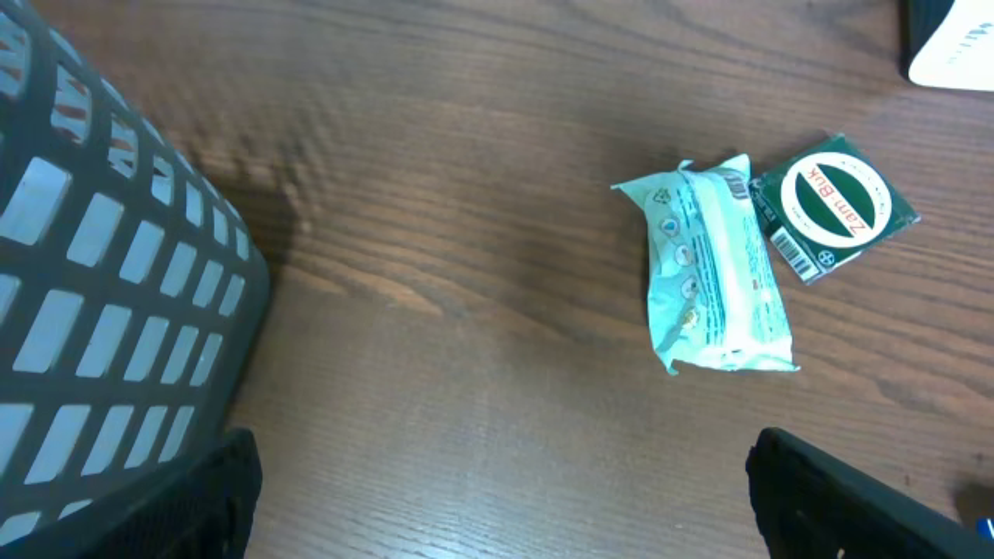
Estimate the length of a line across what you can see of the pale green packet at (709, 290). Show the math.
Real span ≈ 10.9 cm
Edge pixels: (680, 167), (728, 369)
Span in pixels = √((728 - 680)² + (369 - 167)²) = 208 px
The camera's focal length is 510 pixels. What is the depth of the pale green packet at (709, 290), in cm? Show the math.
Depth = focal length · real span / span in pixels = 510 · 10.9 / 208 = 26.7 cm
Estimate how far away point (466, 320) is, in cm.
29.7
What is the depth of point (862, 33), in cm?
32.8
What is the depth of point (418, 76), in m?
0.350
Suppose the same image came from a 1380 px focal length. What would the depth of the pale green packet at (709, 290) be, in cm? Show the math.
Depth = focal length · real span / span in pixels = 1380 · 10.9 / 208 = 72.3 cm
